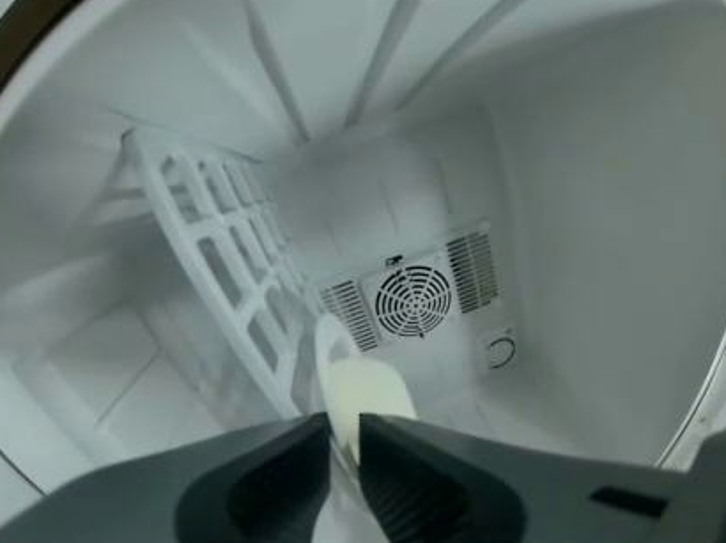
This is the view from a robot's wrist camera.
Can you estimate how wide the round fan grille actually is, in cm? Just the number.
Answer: 7.9
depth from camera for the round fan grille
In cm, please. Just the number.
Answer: 26.4
